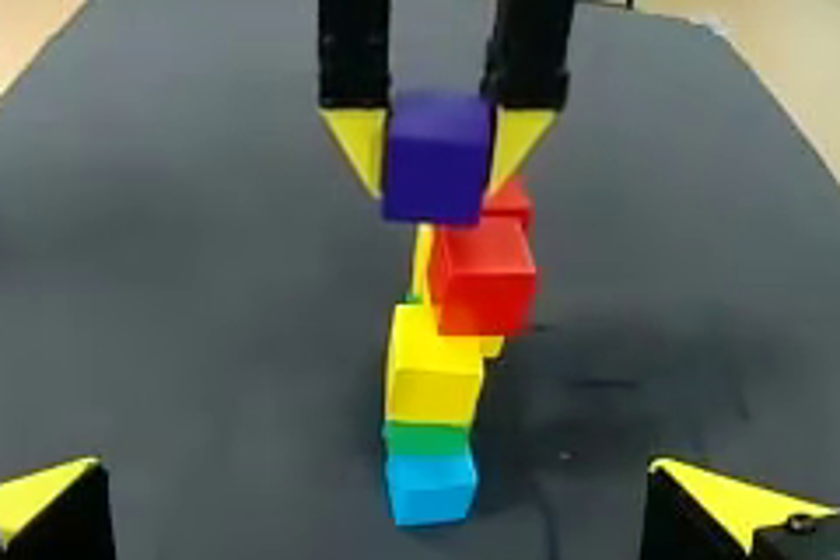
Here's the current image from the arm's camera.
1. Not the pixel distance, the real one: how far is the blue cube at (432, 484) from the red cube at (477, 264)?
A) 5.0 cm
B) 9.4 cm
B)
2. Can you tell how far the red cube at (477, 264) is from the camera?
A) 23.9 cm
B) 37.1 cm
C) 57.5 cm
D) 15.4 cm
A)
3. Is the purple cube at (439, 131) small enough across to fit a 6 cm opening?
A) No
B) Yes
B)
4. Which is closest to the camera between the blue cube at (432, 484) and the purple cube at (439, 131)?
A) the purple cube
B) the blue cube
A)
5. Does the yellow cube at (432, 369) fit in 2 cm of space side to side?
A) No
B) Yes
A)
